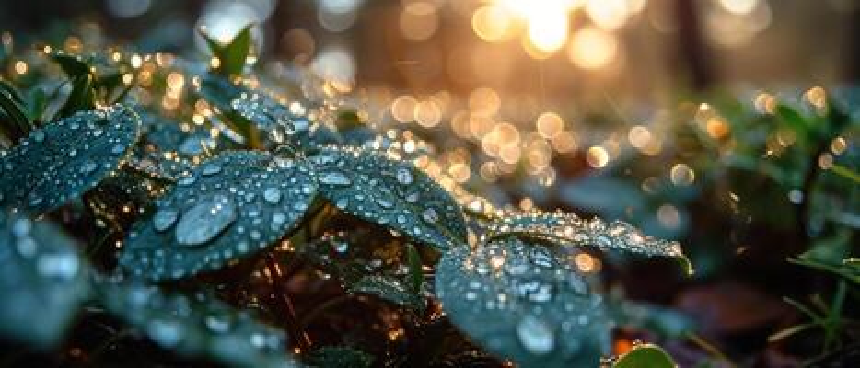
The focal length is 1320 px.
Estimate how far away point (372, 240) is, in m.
0.302
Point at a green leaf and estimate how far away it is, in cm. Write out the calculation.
Location: (586, 234)
Opposite edges: (492, 223), (687, 258)
Apparent span = sqrt((687 - 492)^2 + (258 - 223)^2) = 198 px
Real span ≈ 3.9 cm
Distance from the camera = focal length * real span / apparent span = 1320 * 3.9 / 198 = 26.0 cm
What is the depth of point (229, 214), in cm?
23.3
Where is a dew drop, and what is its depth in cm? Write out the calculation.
Location: (205, 221)
Opposite edges: (177, 240), (232, 203)
Apparent span = sqrt((232 - 177)^2 + (240 - 203)^2) = 66 px
Real span ≈ 1.2 cm
Distance from the camera = focal length * real span / apparent span = 1320 * 1.2 / 66 = 24.0 cm
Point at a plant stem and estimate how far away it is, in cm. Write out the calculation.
Location: (286, 304)
Opposite edges: (266, 254), (304, 350)
Apparent span = sqrt((304 - 266)^2 + (350 - 254)^2) = 103 px
Real span ≈ 2.1 cm
Distance from the camera = focal length * real span / apparent span = 1320 * 2.1 / 103 = 26.9 cm
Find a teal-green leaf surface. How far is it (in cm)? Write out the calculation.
Location: (220, 216)
Opposite edges: (120, 264), (310, 170)
Apparent span = sqrt((310 - 120)^2 + (264 - 170)^2) = 212 px
Real span ≈ 3.7 cm
Distance from the camera = focal length * real span / apparent span = 1320 * 3.7 / 212 = 23.0 cm
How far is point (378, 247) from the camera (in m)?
0.300
